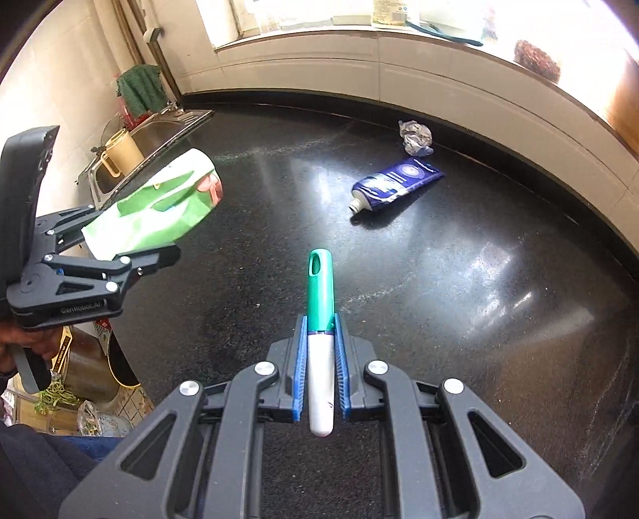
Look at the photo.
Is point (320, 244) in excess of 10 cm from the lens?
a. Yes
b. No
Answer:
a
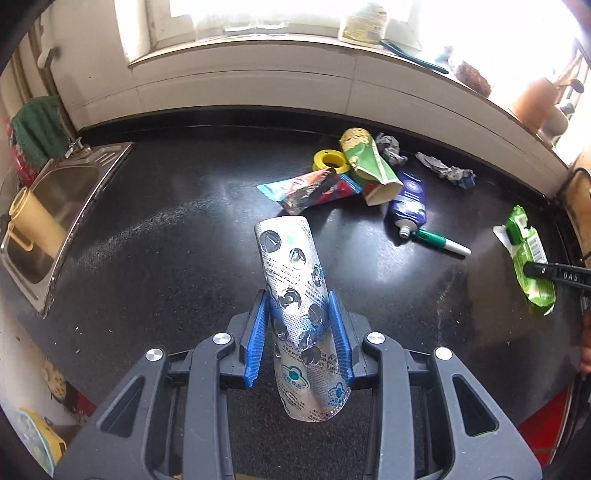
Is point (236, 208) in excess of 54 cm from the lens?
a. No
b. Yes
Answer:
a
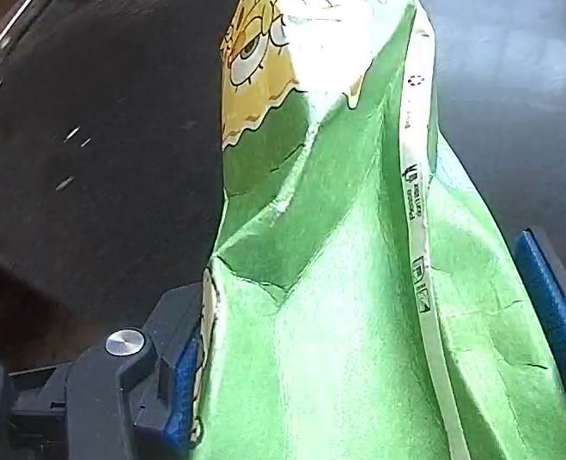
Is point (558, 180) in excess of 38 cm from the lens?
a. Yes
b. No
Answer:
b
